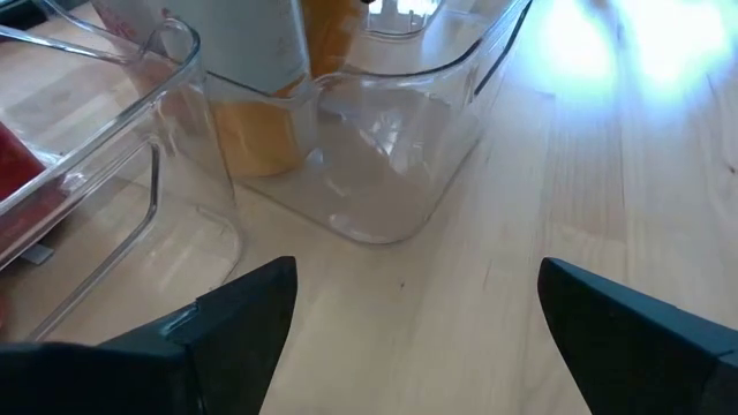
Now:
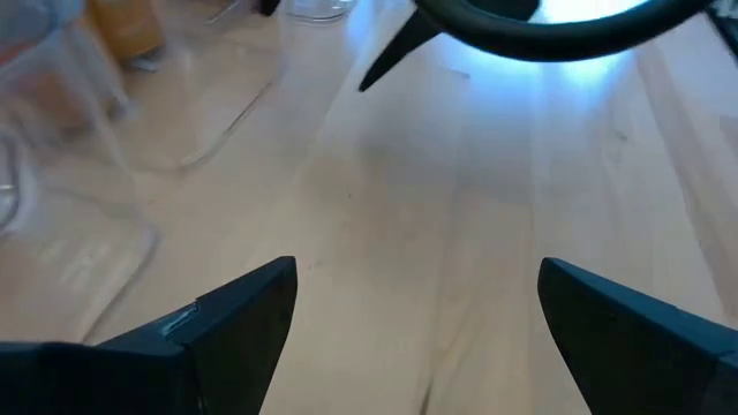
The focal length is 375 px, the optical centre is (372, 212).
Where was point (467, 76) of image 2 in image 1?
[553, 96]
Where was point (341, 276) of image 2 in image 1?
[425, 300]
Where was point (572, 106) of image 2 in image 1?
[670, 133]
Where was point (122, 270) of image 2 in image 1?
[216, 276]
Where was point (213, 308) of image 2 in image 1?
on the gripper
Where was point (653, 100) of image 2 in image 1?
out of view
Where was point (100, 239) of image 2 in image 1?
[196, 244]
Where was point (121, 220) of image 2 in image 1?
[214, 227]
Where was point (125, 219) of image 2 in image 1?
[218, 226]
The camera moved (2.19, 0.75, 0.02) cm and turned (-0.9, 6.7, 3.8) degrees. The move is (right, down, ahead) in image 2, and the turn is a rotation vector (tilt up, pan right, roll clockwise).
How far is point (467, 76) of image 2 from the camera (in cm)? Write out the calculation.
Same point in image 1: (553, 96)
Lens distortion: small
Corrected for the turn = (553, 96) rotated by (0.9, -6.7, -3.8) degrees = (495, 85)
Shift in x = 495 − 467 = 28 px
Pixels from centre = 495 − 372 = 123 px
Depth = (focal length × move right − pixels from centre × move ahead) ÷ shift = (375 × 2.19 − 123 × 0.02) ÷ 28 = (821.25 − 2.46) ÷ 28 = 818.79 ÷ 28 = 29.2 cm
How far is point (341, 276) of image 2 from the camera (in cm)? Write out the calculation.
Same point in image 1: (425, 300)
Lens distortion: small
Corrected for the turn = (425, 300) rotated by (0.9, -6.7, -3.8) degrees = (386, 291)
Shift in x = 386 − 341 = 45 px
Pixels from centre = 386 − 372 = 14 px
Depth = (focal length × move right − pixels from centre × move ahead) ÷ shift = (375 × 2.19 − 14 × 0.02) ÷ 45 = (821.25 − 0.28) ÷ 45 = 820.97 ÷ 45 = 18.2 cm
